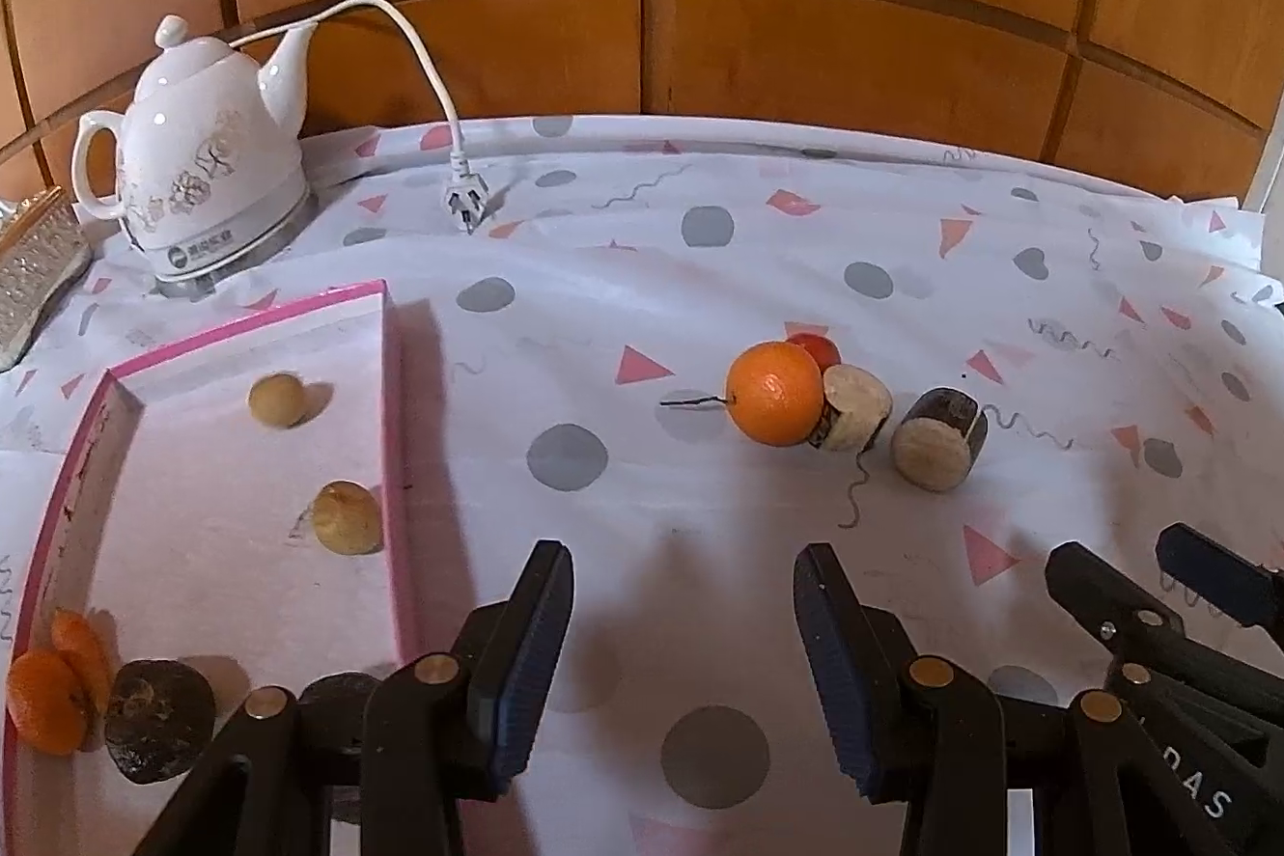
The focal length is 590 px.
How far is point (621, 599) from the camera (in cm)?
18.4
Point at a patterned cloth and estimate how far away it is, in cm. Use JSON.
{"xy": [683, 825], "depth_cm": 13.2}
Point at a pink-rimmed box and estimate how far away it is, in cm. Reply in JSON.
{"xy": [179, 534], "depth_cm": 17.9}
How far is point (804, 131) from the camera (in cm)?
44.4
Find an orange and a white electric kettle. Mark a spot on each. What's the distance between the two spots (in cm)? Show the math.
Orange: pixel (773, 390), depth: about 22.1 cm
White electric kettle: pixel (210, 177), depth: about 27.7 cm
Gap across the image: about 36.9 cm
Depth gap = 27.7 - 22.1 = 5.6 cm
Distance = sqrt(gap across the image^2 + depth gap^2) = sqrt(36.9^2 + 5.6^2) = 37.3 cm
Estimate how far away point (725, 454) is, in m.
0.234
